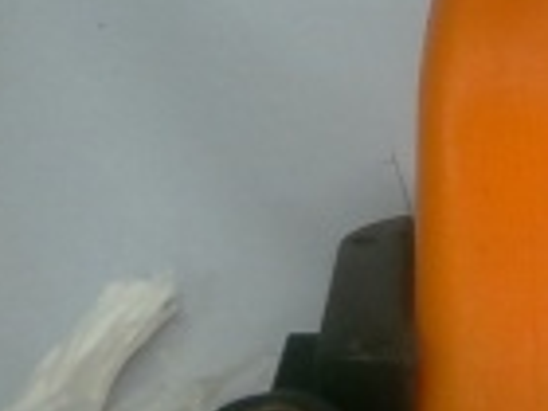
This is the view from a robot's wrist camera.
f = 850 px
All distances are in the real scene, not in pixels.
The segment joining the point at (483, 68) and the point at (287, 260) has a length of 4 in.
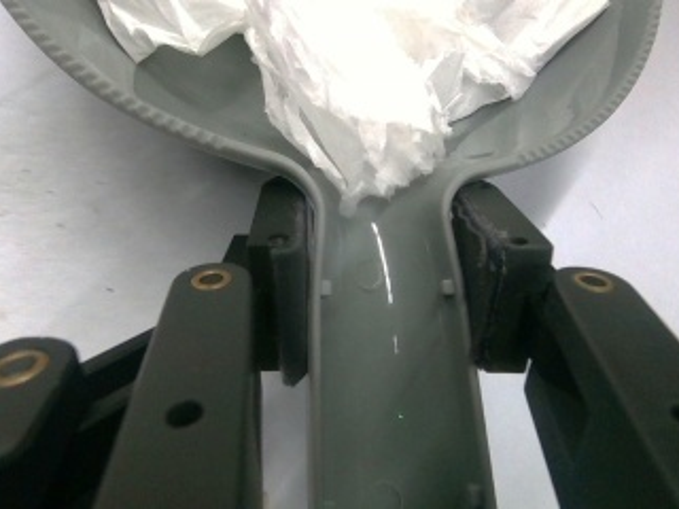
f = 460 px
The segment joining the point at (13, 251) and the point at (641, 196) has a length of 8 in.
